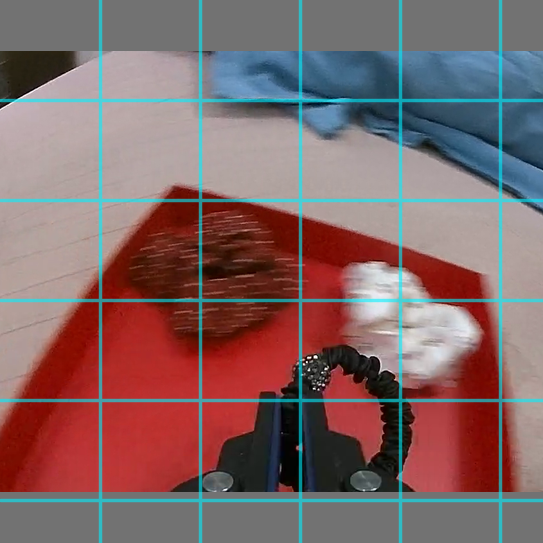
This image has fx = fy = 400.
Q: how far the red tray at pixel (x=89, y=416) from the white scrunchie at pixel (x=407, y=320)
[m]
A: about 0.189 m
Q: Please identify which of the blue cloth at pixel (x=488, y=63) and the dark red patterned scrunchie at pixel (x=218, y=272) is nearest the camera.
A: the dark red patterned scrunchie
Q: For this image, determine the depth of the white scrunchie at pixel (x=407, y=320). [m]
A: about 0.229 m
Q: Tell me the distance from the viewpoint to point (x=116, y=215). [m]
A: about 0.303 m
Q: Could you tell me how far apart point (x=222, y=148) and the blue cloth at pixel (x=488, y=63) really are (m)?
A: about 0.383 m
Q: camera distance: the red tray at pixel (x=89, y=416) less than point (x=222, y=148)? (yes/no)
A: yes
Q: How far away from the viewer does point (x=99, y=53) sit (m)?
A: about 0.975 m
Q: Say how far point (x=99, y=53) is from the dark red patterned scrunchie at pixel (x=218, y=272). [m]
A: about 1.108 m
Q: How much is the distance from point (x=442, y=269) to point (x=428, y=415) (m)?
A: about 0.109 m
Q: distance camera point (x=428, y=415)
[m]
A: about 0.209 m
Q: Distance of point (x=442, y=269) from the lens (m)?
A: about 0.268 m
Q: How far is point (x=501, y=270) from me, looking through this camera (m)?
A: about 0.332 m
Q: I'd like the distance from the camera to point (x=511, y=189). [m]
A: about 0.461 m
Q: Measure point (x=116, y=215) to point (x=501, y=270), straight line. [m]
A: about 0.349 m
